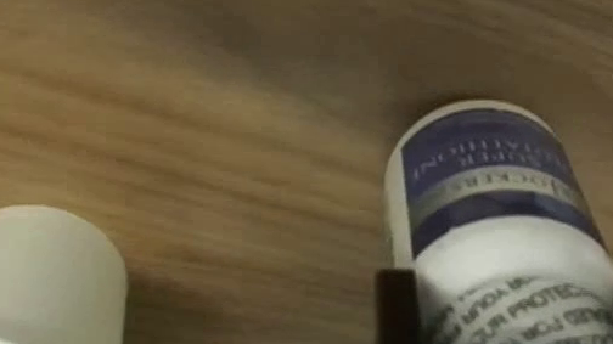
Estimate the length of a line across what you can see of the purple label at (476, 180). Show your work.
Physical size ~ 3.7 cm
Endpoints: (405, 186), (572, 172)
Size in pixels = sqrt((572 - 405)**2 + (186 - 172)**2) = 168 px
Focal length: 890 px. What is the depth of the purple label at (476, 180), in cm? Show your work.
Distance = focal length * physical size / size in pixels = 890 * 3.7 / 168 = 19.6 cm
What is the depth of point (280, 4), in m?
0.204
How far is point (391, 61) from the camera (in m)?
0.213
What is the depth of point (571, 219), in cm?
17.7
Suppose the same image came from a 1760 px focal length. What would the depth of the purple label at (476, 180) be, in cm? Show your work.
Distance = focal length * physical size / size in pixels = 1760 * 3.7 / 168 = 38.8 cm
